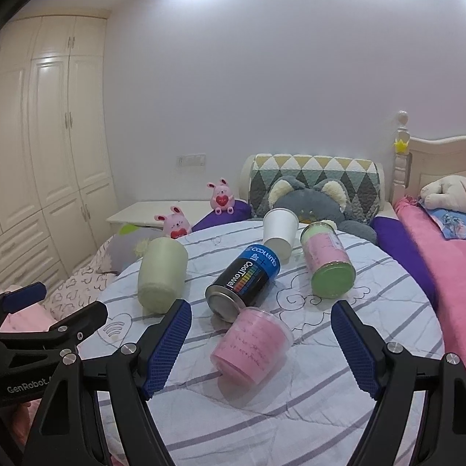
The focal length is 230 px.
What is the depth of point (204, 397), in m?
0.189
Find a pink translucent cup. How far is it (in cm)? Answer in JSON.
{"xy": [251, 346], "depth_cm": 19.5}
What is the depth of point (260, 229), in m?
0.527
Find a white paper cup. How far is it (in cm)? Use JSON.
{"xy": [281, 230], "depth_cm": 40.0}
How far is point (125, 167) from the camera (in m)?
1.590
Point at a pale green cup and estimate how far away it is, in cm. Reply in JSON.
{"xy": [162, 274], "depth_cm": 29.1}
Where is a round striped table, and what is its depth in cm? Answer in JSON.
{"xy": [301, 389], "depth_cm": 19.3}
